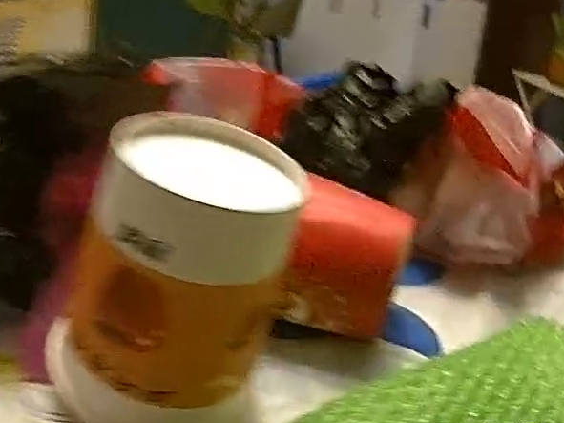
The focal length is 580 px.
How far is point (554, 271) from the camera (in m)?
0.273
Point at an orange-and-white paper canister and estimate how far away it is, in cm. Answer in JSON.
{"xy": [159, 339], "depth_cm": 15.2}
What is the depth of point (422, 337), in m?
0.240
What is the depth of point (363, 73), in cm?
31.0
